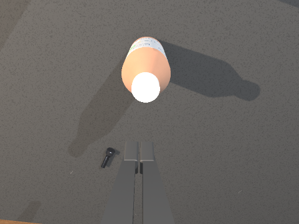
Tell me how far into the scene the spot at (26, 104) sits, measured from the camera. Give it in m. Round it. About 0.47 m.
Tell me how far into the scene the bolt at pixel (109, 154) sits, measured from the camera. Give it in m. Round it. About 0.50 m.
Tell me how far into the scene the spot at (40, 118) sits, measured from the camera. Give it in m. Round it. About 0.48 m.
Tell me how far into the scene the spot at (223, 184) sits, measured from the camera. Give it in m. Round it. About 0.56 m.
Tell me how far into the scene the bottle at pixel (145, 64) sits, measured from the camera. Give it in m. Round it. About 0.27 m.
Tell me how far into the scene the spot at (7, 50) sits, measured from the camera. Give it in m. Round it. About 0.43 m.
